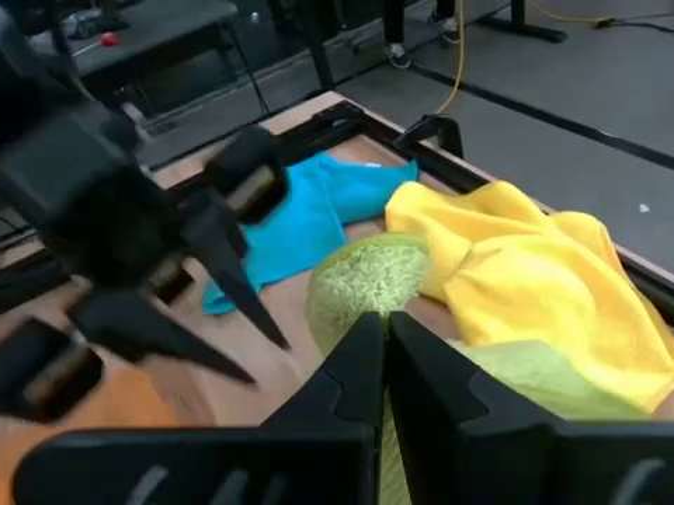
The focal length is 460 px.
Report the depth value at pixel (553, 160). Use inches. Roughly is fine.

76 inches

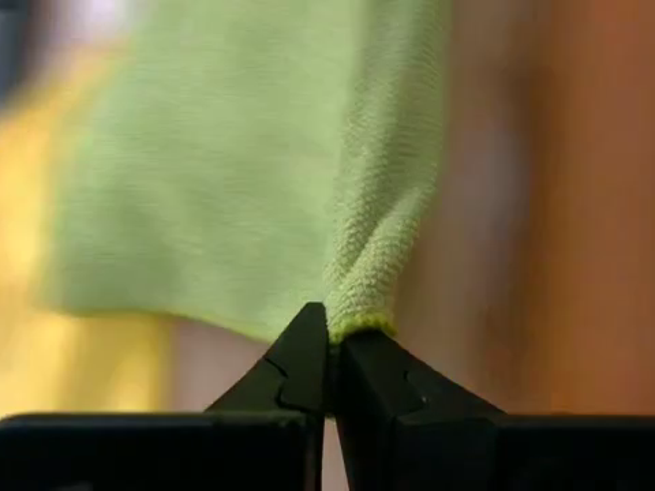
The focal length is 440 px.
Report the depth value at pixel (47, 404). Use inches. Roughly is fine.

9 inches

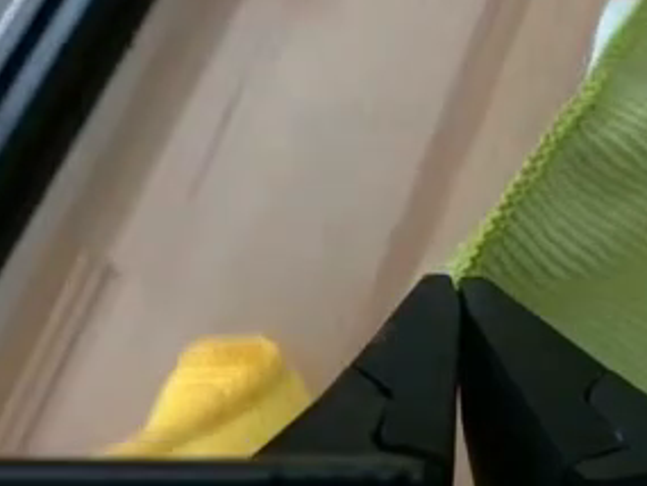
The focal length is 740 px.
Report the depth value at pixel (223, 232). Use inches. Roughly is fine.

7 inches

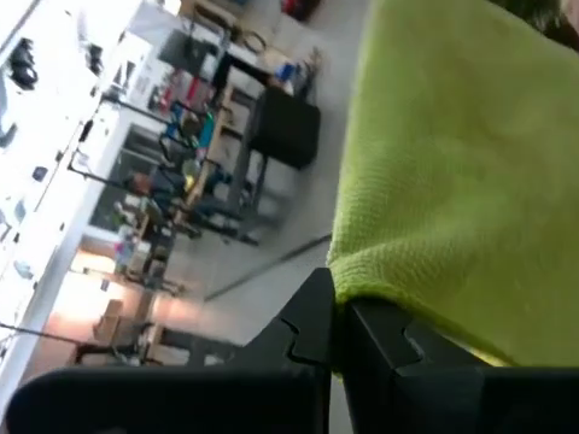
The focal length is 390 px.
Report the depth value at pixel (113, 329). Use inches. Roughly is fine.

162 inches

